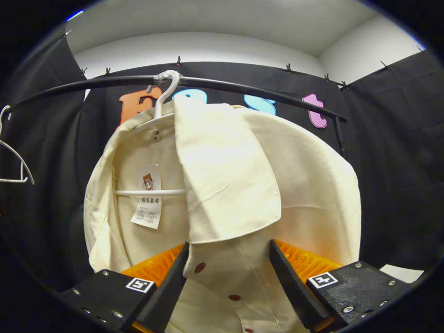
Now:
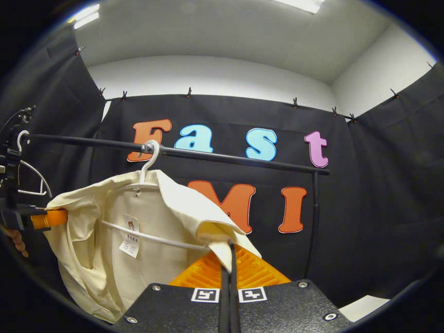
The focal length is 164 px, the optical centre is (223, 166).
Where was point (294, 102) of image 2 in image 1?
[287, 67]
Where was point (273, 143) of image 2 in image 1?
[272, 103]
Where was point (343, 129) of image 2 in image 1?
[337, 94]
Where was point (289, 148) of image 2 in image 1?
[288, 109]
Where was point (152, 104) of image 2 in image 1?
[138, 75]
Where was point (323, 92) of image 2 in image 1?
[312, 63]
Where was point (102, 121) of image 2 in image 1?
[85, 100]
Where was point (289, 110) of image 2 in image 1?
[283, 74]
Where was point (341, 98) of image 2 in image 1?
[330, 69]
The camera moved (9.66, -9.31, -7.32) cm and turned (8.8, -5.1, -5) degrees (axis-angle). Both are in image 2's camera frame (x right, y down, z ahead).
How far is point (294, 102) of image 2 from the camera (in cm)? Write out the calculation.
Match in image 1: (287, 67)
Lens distortion: too large to triangulate
Estimated depth: about 121.3 cm
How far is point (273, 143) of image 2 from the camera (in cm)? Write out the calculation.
Match in image 1: (272, 103)
Lens distortion: too large to triangulate
Estimated depth: about 104.3 cm
